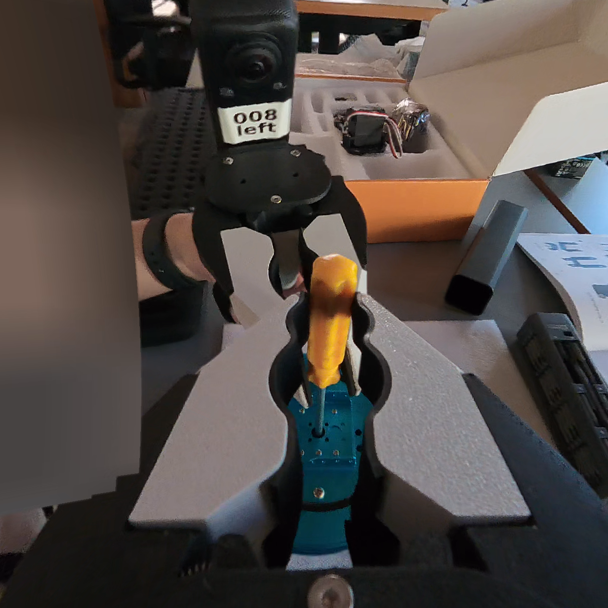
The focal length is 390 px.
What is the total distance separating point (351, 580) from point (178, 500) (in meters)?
0.033

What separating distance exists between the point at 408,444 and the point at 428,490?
0.011 m

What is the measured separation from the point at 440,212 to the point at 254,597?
1.537 feet

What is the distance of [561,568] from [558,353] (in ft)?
1.070

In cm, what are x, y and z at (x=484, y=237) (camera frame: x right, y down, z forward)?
(20.7, -7.5, 43.1)

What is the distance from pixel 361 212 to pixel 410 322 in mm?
200

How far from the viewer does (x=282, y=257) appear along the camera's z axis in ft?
0.787

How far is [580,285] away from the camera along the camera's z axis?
406 millimetres

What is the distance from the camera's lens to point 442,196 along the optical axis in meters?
0.444

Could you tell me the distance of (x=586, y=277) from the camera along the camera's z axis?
0.416 m

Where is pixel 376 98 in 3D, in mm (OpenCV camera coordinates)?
(121, -332, 648)

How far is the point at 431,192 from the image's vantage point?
1.437ft

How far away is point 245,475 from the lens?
0.228 ft

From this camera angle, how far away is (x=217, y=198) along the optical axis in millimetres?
220

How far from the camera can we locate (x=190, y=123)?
0.648m

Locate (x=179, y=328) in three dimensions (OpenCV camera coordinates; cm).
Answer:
(-11.2, 2.3, 36.5)

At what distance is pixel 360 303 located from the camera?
0.124 meters
